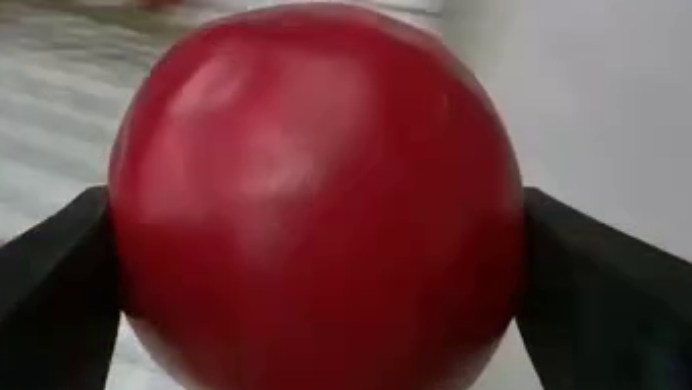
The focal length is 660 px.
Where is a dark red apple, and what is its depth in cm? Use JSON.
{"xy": [317, 193], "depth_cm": 7.3}
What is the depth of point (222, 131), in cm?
7.8
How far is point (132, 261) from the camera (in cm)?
8.7
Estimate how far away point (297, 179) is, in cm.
7.4
